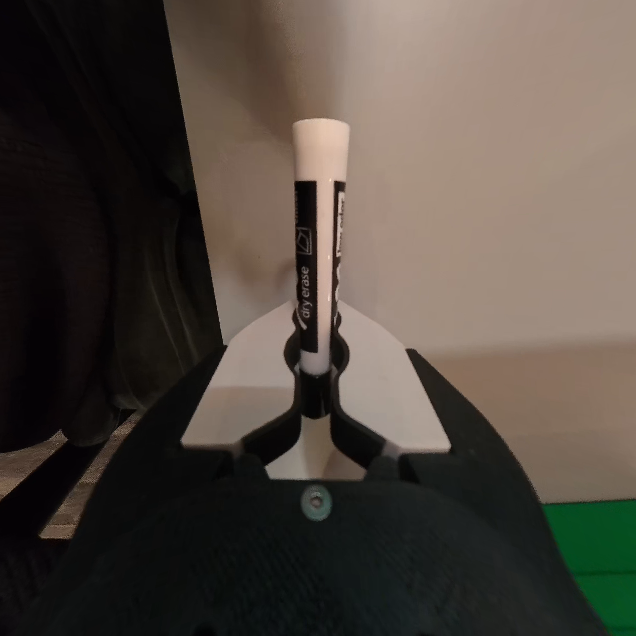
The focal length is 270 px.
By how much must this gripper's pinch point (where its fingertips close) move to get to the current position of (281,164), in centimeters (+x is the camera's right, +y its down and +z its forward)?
(-2.1, -8.0, 0.5)

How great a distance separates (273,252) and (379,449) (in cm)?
13.1

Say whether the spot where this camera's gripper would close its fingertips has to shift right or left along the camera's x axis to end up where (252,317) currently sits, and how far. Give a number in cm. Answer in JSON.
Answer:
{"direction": "left", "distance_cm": 4.4}

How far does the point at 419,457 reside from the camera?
6.3cm

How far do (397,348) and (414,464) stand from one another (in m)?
0.043

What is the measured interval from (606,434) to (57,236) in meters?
0.414

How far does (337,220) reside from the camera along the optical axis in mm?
93

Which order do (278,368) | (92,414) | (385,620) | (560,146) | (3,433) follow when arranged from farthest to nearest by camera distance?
(92,414), (3,433), (560,146), (278,368), (385,620)

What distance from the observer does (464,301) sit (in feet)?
0.566

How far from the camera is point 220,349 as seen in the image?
0.093 m

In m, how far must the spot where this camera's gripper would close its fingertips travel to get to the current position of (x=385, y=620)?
0.119

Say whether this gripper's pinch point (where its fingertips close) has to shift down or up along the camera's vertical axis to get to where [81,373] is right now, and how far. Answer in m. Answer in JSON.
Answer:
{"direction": "down", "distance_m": 0.053}

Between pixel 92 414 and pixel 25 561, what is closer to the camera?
pixel 25 561

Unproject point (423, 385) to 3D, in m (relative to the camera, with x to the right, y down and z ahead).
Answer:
(0.032, 0.021, 0.082)

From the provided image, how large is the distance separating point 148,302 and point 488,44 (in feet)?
0.918

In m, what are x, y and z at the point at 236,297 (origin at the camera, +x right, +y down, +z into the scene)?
(-0.053, -0.013, 0.175)

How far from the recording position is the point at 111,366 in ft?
0.809

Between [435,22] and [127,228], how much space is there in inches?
9.35

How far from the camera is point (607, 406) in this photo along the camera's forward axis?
19.3cm

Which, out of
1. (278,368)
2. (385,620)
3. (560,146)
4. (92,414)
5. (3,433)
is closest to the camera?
(385,620)

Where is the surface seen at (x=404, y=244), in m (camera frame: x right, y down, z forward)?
(0.053, -0.045, 0.163)

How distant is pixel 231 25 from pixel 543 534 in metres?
0.221

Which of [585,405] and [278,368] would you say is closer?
[278,368]

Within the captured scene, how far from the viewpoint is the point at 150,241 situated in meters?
0.223

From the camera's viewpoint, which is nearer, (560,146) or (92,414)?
(560,146)

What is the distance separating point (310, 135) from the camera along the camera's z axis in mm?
81

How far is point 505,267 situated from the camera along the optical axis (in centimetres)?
16.6
